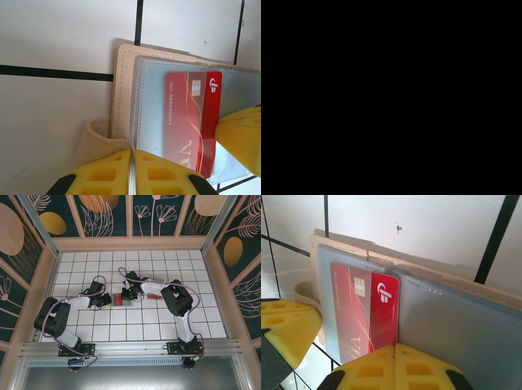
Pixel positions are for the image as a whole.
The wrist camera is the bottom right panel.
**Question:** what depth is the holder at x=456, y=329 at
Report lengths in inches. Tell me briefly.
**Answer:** Maybe 2.8 inches.

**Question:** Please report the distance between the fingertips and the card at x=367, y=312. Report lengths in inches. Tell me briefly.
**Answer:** It measures 1.1 inches.

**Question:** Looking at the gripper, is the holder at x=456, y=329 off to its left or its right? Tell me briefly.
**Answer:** Right!

